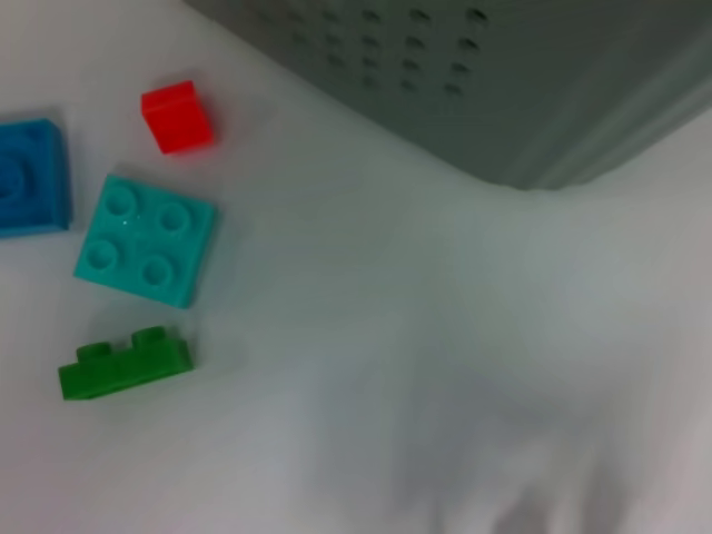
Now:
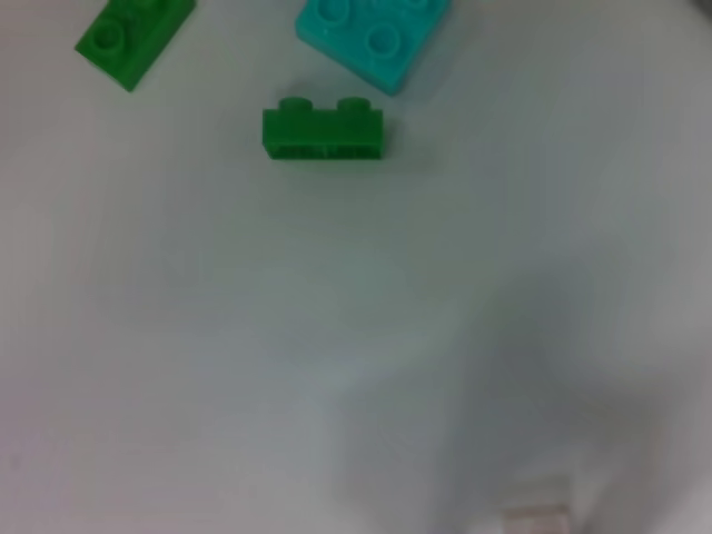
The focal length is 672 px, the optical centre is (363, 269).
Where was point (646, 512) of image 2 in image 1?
out of view
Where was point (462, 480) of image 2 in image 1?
out of view
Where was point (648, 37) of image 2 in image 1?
[400, 191]
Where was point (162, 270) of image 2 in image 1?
out of view
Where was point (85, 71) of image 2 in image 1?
out of view
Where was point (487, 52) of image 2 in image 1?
[263, 244]
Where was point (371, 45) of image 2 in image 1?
[147, 275]
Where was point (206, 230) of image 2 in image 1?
[43, 486]
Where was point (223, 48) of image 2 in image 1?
[16, 309]
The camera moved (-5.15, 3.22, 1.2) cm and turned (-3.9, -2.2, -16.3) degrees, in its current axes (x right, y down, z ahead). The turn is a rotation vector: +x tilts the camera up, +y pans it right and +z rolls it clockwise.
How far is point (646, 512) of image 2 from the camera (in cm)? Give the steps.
Same point in image 1: out of view, so can't triangulate
Depth ≈ 18.3 cm
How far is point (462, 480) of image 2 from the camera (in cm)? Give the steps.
Same point in image 1: out of view, so can't triangulate
Depth ≈ 18.4 cm
